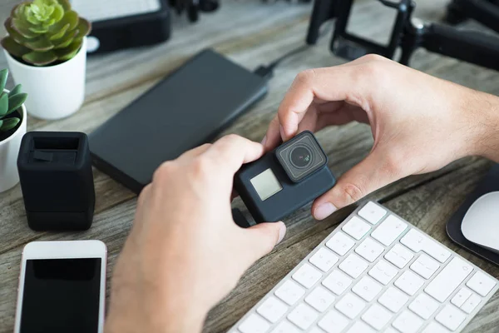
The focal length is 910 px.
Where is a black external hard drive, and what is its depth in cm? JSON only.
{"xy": [174, 118], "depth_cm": 63.5}
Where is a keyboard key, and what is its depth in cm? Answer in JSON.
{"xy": [425, 245], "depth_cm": 57.2}
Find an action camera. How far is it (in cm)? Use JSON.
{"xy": [284, 179], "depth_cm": 56.1}
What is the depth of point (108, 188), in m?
0.611
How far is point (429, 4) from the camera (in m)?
0.763
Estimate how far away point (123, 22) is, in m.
0.673
